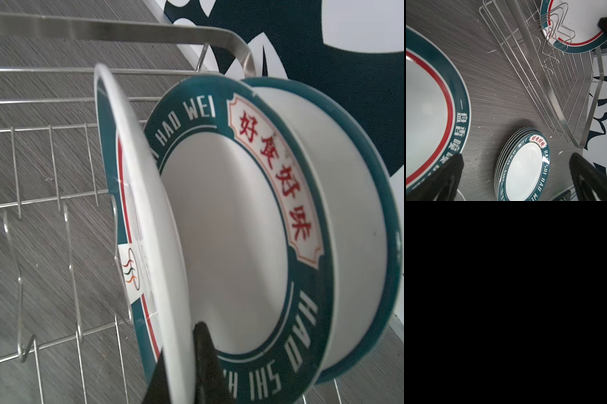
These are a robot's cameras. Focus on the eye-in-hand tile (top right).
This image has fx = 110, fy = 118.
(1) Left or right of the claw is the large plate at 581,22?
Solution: Right.
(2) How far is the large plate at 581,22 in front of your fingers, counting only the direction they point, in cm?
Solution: 27.3 centimetres.
